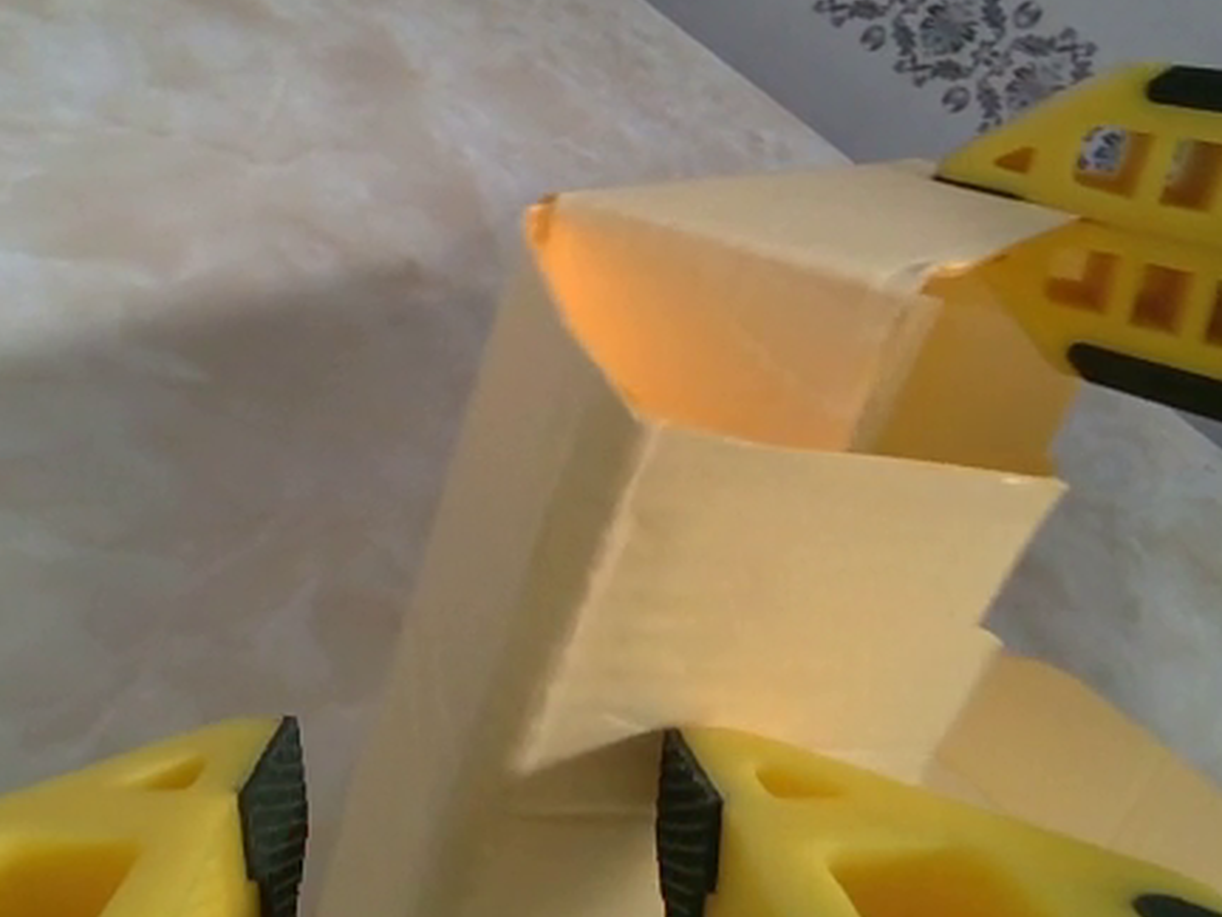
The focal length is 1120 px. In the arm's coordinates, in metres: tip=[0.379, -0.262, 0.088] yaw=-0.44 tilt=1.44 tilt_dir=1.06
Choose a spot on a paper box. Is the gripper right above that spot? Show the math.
Paper box: pixel (776, 590)
Where the gripper would land: (482, 778)
Error right in the image: about 0.011 m
Error up in the image: about 0.004 m
Image right, in the arm's axes = (cos(yaw), sin(yaw)) = (cos(-0.44), sin(-0.44)) = (0.905, -0.426)
Image up, in the arm's axes = (-sin(yaw), cos(yaw)) = (0.426, 0.905)
Move = error right * image right + error up * image up = 0.011 * (0.905, -0.426) + 0.004 * (0.426, 0.905) = (0.012, -0.001) m
Target = tip + move = (0.379, -0.262) + (0.012, -0.001) = (0.391, -0.263) m
Length of the move = sqrt(0.012^2 + (-0.001)^2) = 0.012 m
Lined up (within 0.02 m)? 0.012 < 0.02, so yes
